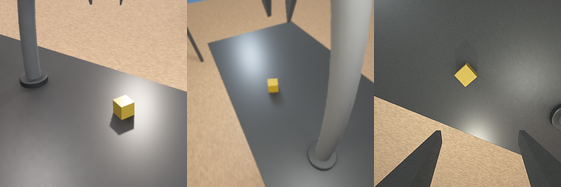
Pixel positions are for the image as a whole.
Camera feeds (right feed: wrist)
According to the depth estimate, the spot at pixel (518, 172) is 168.3 cm from the camera.
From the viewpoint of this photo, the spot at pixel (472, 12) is 36.5 cm away.
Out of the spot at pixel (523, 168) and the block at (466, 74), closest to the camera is the block at (466, 74).
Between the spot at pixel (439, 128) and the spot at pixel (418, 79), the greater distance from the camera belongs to the spot at pixel (439, 128).
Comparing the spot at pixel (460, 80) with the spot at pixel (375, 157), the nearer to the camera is the spot at pixel (460, 80).
